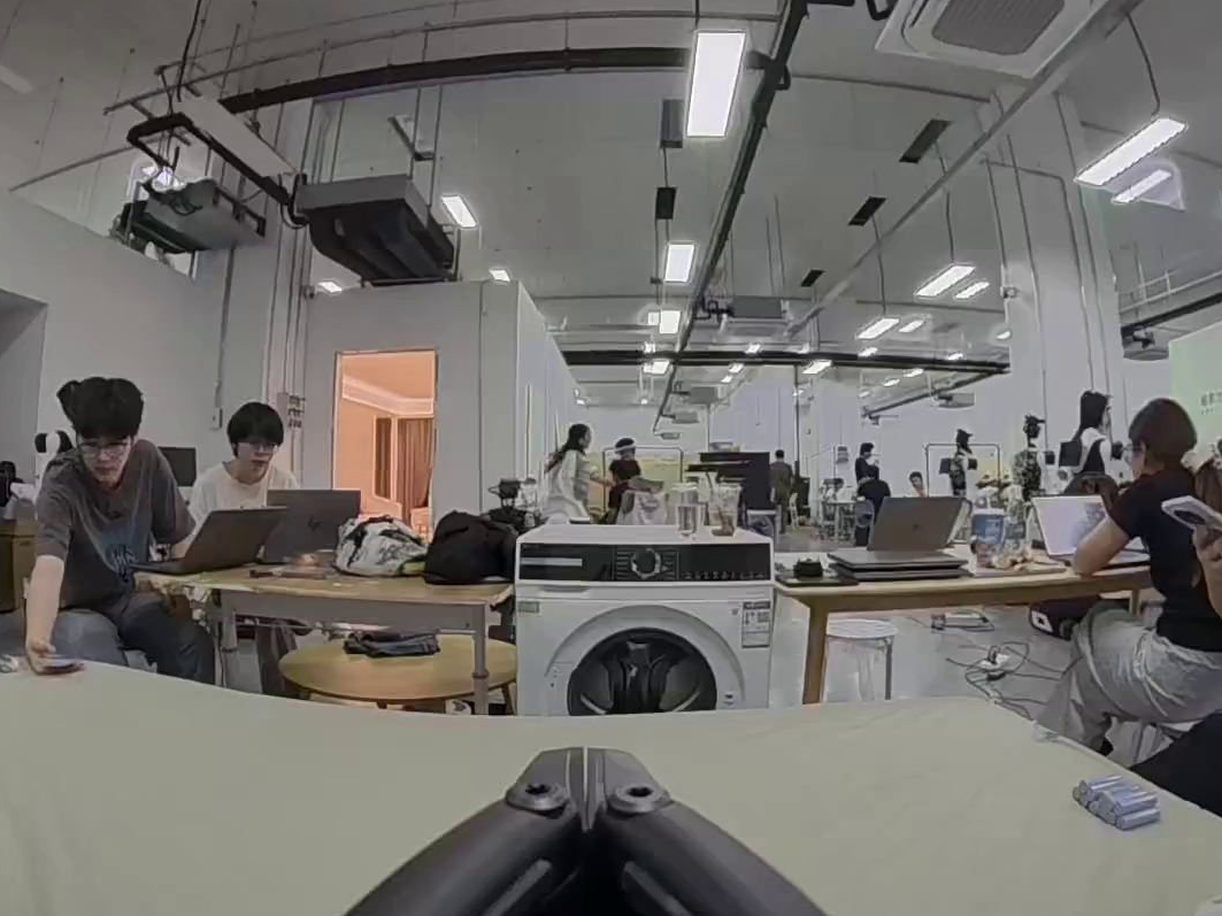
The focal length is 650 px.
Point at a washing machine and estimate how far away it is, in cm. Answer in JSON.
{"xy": [637, 620], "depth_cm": 142.5}
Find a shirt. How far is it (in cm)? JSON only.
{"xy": [101, 528], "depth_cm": 155.5}
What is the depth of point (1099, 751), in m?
1.256
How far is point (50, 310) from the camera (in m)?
3.843
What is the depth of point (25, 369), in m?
3.785
